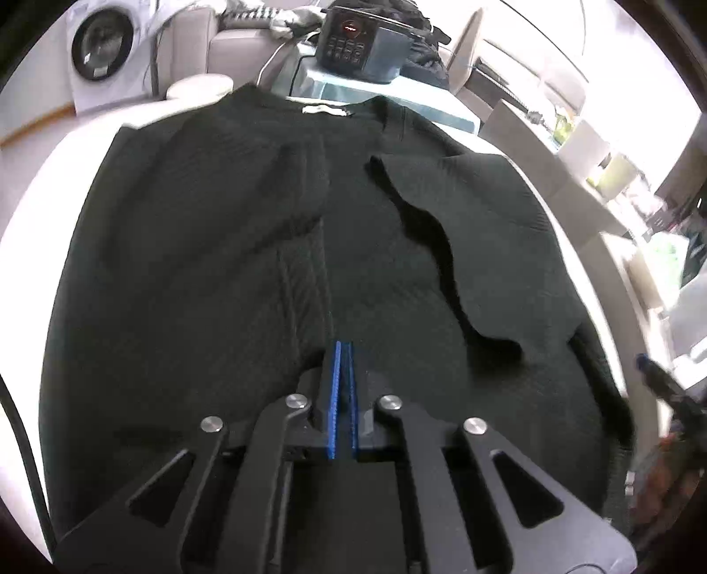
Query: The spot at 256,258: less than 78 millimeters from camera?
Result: No.
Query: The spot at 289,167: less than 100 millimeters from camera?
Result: No.
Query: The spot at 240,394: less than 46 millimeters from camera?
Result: No.
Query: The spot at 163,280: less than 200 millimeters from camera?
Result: Yes.
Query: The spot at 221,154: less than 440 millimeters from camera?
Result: Yes.
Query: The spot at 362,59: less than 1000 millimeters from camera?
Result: Yes.
